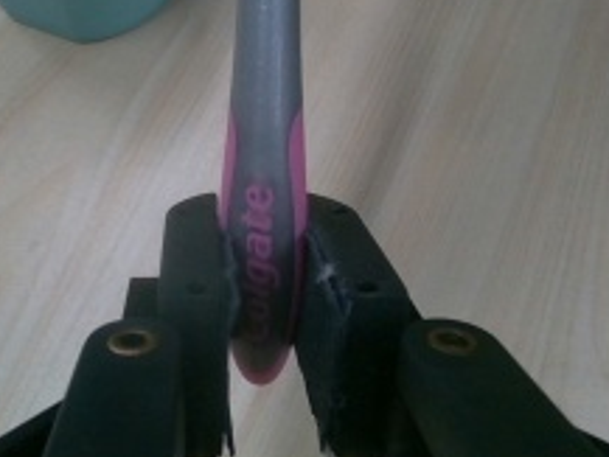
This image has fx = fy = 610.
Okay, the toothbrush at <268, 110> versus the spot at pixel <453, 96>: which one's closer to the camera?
The toothbrush at <268, 110>

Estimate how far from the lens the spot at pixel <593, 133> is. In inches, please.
8.2 inches

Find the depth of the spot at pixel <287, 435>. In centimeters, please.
16.7 centimeters

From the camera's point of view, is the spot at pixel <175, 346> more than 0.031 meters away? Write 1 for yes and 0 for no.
1

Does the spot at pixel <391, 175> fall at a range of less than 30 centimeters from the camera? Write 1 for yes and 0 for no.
1

